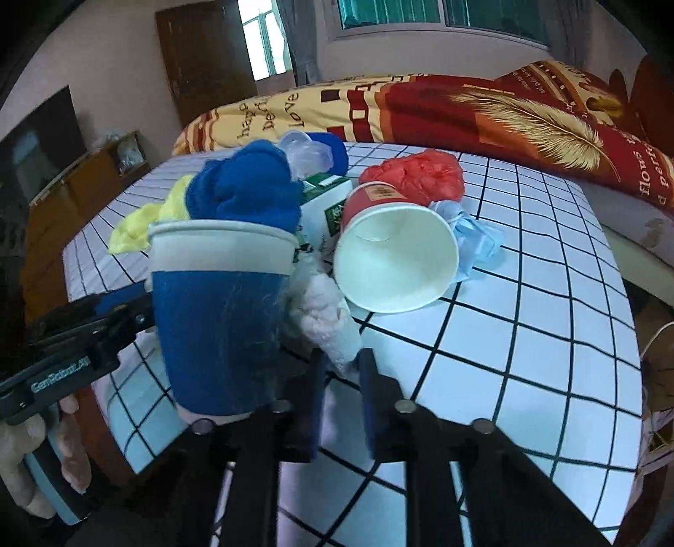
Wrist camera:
[request] Which of the spot at pixel (x=484, y=252) and the spot at pixel (x=240, y=404) is at the greater distance from the camera?
[reply] the spot at pixel (x=484, y=252)
[request] is the spot at pixel (x=196, y=91) further away than 1000 mm from cam
[reply] yes
[request] depth check: the spot at pixel (x=376, y=370) vs the spot at pixel (x=470, y=188), which is farther
[reply] the spot at pixel (x=470, y=188)
[request] Not the pixel distance, the real one: how far is the spot at pixel (x=470, y=188) from the spot at pixel (x=196, y=91)? A rough figure will do.
[reply] about 2637 mm
[request] The spot at pixel (x=411, y=309) is how far from the camera? A rough figure will do.
[reply] about 160 mm
